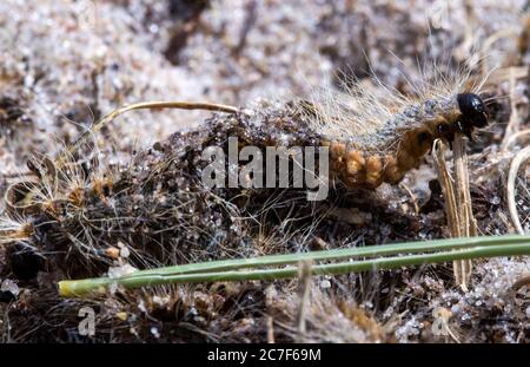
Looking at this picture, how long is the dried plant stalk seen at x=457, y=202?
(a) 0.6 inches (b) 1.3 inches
a
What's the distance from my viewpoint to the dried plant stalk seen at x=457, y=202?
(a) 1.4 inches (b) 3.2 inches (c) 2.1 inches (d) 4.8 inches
d
